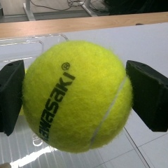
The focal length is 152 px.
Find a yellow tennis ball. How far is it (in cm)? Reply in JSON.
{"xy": [75, 96], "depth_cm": 6.1}
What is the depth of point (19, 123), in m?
0.214
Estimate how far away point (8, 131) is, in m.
0.077
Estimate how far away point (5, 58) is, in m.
0.285
